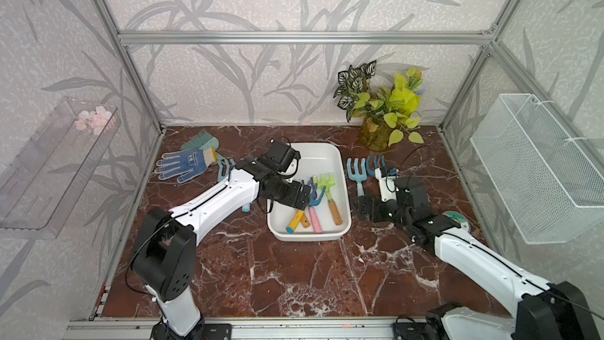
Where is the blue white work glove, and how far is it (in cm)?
(181, 165), 109.9 cm
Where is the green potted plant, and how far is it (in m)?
(384, 116), 0.941 m
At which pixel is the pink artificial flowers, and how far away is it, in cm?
(95, 121), 77.9 cm
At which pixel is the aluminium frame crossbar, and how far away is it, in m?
(125, 38), 0.952 m
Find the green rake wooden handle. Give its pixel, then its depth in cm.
(329, 181), 104.7 cm
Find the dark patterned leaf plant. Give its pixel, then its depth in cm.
(352, 81), 105.5 cm
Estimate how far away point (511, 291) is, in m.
0.45
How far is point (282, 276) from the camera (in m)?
0.86
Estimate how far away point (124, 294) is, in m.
0.83
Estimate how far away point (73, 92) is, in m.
0.80
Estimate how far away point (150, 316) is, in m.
0.79
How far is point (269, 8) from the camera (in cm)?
91.2
